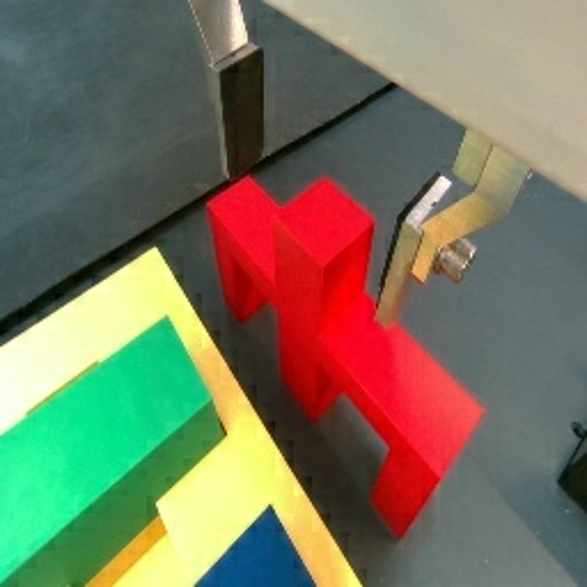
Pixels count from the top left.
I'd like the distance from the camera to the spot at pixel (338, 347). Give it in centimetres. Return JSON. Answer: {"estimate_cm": 15.5}
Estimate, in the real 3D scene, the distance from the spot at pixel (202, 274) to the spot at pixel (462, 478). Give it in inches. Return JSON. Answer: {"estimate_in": 7.7}
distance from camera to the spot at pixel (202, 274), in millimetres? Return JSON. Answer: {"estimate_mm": 269}
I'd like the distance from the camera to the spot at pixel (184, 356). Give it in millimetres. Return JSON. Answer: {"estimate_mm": 138}
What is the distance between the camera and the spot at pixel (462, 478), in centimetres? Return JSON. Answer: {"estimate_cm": 19.1}
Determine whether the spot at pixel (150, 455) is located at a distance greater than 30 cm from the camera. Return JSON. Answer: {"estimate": false}
